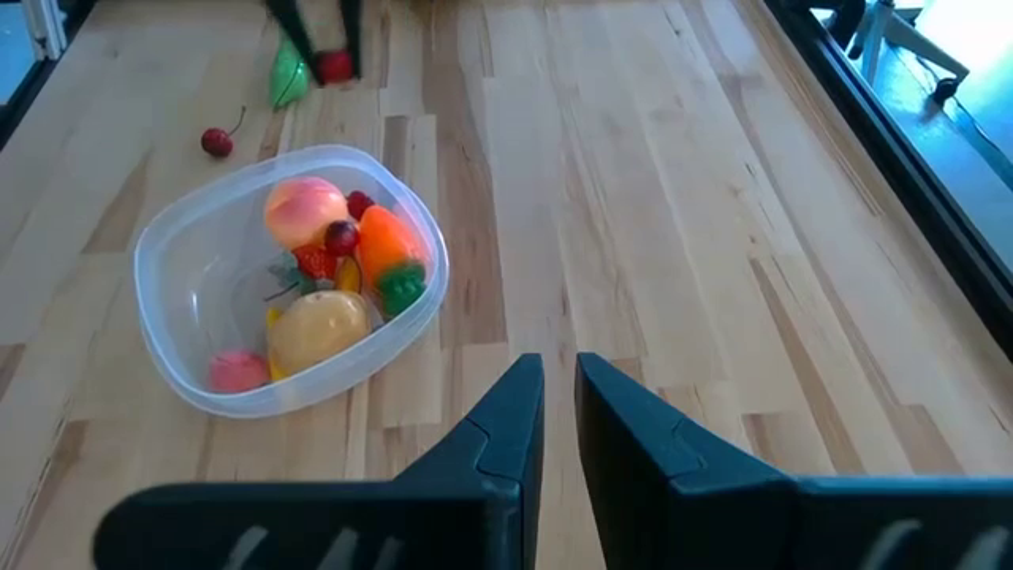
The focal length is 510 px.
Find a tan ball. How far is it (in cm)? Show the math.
Position in the image: (322, 325)
Endpoints: (269, 349), (365, 304)
Size in pixels = √((365 - 269)² + (349 - 304)²) = 106 px
Real size ≈ 5.8 cm
Depth = focal length · real size / size in pixels = 510 · 5.8 / 106 = 27.9 cm
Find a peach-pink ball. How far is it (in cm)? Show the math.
Position in the image: (307, 205)
Endpoints: (264, 221), (344, 199)
Size in pixels = √((344 - 264)² + (221 - 199)²) = 83 px
Real size ≈ 5.2 cm
Depth = focal length · real size / size in pixels = 510 · 5.2 / 83 = 32.0 cm
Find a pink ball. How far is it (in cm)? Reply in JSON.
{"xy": [241, 374], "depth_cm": 28.8}
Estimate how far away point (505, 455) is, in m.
0.06
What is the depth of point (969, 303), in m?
0.35
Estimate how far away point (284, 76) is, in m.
0.46
